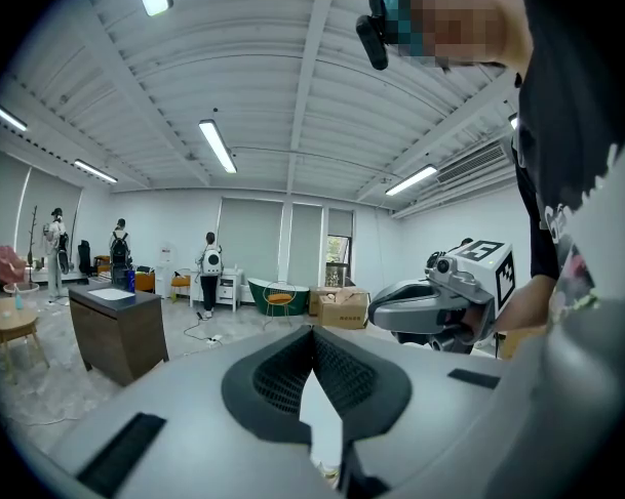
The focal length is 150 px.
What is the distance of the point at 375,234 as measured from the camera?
13.307 ft

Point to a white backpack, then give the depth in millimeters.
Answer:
(212, 260), 2494 millimeters

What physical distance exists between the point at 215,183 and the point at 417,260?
538.5 centimetres

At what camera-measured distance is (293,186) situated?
11.538 feet

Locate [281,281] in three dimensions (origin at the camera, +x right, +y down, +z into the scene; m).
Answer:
(-0.727, 0.758, 3.587)

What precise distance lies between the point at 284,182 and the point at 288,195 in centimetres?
40.0

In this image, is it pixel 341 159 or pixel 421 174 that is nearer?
pixel 421 174

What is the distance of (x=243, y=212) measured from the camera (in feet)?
11.69

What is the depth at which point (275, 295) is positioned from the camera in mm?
2515

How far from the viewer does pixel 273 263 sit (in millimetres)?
3648

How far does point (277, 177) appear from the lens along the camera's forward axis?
3215 millimetres

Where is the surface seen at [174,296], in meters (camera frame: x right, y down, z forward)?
(-3.182, 1.119, 2.797)

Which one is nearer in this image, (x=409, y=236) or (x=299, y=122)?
(x=299, y=122)

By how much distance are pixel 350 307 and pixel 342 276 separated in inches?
66.55

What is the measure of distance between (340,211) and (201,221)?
140.74 inches

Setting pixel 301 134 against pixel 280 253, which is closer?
pixel 301 134

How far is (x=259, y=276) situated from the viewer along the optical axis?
354.6 centimetres

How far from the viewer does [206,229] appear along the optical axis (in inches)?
128.94
